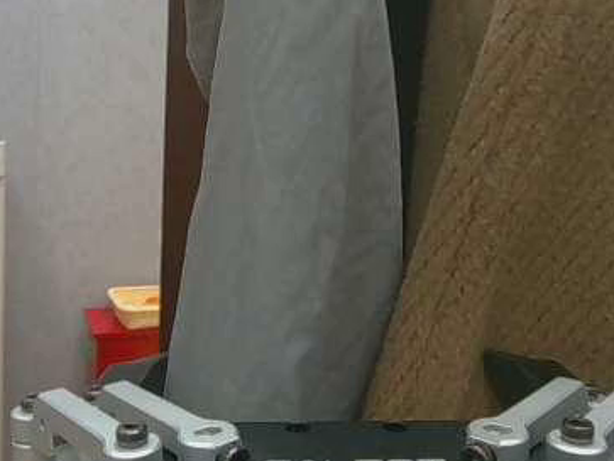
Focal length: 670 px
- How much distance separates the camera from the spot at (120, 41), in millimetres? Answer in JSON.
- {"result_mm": 1771}
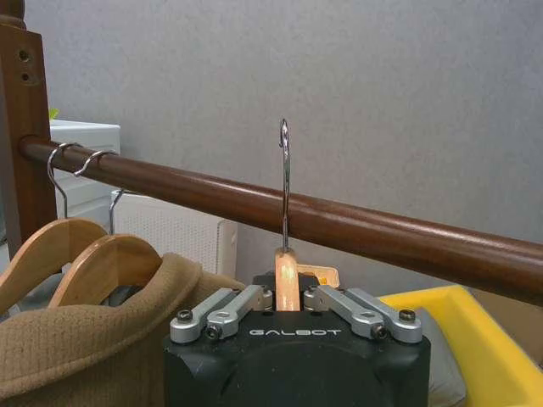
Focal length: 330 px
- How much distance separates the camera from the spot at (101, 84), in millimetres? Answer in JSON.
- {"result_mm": 1494}
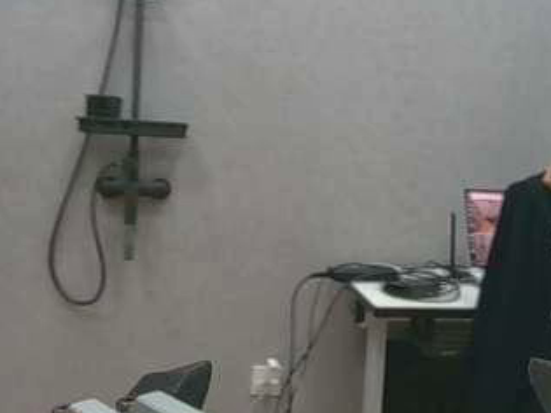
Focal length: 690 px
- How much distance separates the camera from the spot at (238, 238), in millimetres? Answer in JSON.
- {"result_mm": 1990}
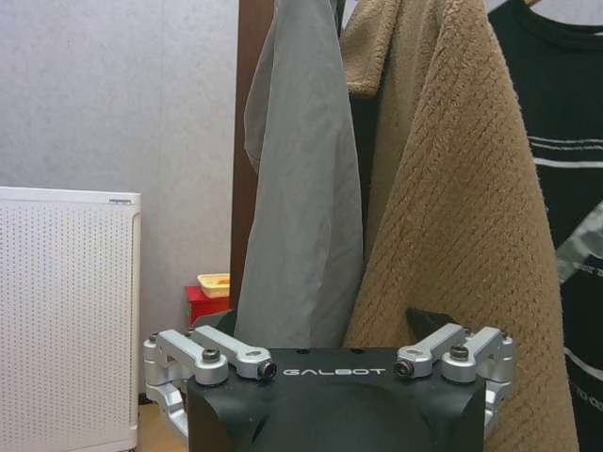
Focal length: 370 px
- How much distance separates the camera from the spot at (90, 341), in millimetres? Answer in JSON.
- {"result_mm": 1318}
